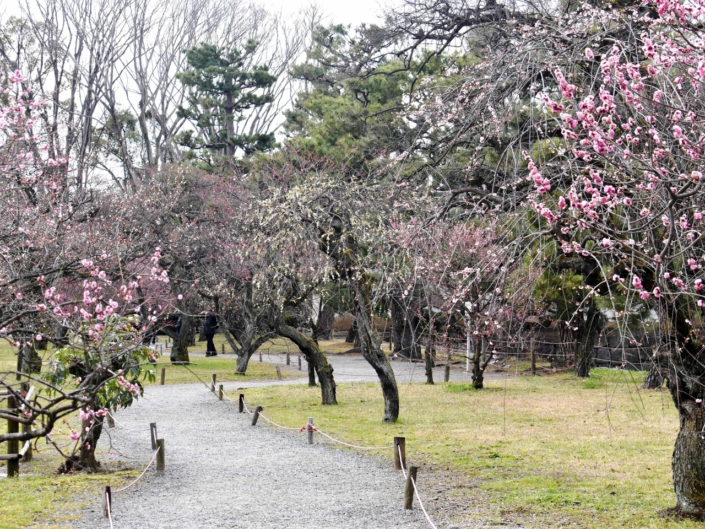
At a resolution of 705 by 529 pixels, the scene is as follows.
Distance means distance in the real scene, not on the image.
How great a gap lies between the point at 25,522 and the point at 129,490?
5.57 feet

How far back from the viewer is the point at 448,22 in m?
8.04

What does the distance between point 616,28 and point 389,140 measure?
7.35 m

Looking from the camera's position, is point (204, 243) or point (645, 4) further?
point (204, 243)

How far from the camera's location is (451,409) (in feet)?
48.0

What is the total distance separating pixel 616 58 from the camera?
13.4ft

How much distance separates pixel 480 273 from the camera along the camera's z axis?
5.08 metres

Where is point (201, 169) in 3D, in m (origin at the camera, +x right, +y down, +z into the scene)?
(-6.46, -4.05, 30.43)

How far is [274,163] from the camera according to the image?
23110 mm

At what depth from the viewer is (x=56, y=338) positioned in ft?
14.7

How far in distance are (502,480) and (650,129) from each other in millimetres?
5538

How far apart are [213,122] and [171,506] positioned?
27.8 meters

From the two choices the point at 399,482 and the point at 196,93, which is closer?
the point at 399,482

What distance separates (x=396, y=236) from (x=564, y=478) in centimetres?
510

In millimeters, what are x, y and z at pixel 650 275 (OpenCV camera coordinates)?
(2572, 93, 6058)

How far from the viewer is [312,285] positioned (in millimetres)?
18333

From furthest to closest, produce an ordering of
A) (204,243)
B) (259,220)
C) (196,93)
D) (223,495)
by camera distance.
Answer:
(196,93), (204,243), (259,220), (223,495)

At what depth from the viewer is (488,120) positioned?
6.11 m

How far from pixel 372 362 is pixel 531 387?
7.82 metres

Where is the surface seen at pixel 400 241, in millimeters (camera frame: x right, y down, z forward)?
(482, -231, 7133)

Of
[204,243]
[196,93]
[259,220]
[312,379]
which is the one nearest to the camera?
[259,220]

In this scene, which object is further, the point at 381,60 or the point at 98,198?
the point at 98,198

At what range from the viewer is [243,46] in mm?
33782
